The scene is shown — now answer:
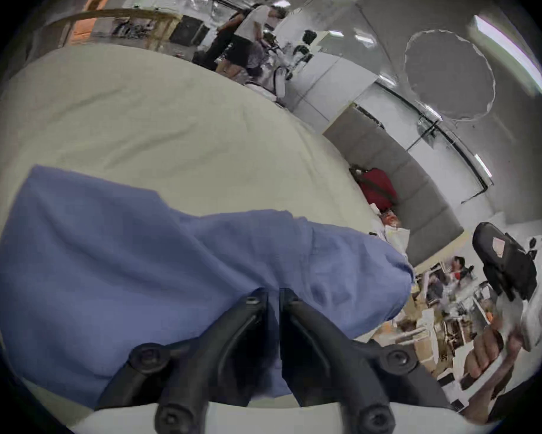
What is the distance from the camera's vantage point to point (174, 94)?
0.825ft

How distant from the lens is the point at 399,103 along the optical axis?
14.584 ft

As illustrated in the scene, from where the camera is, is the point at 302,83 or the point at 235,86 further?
the point at 302,83

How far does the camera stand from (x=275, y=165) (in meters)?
0.306

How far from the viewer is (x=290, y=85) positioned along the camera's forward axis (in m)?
3.020

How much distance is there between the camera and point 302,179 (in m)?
0.345

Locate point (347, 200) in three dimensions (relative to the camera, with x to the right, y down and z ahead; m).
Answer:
(0.237, -0.051, 0.486)

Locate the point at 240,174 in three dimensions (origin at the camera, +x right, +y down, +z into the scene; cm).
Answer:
(-4.2, -5.8, 22.2)

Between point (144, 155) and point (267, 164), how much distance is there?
0.200 m

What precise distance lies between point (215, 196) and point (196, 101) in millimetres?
270

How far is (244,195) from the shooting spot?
0.202 m

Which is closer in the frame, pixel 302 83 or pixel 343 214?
pixel 343 214

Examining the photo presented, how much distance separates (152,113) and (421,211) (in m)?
1.040

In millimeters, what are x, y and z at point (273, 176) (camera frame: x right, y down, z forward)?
(5, -67, 276)

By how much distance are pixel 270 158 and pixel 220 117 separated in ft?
0.456

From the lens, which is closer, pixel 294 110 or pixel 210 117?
pixel 210 117

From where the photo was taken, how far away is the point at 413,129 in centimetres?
430.3

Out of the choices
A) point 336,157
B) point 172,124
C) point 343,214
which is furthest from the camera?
point 336,157

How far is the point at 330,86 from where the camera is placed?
7.572ft

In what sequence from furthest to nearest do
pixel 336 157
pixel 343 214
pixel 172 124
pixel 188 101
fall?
pixel 336 157 > pixel 343 214 > pixel 188 101 > pixel 172 124

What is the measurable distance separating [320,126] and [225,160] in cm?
287.1

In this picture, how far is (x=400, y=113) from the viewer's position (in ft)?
14.848

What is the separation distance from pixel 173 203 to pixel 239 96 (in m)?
0.569
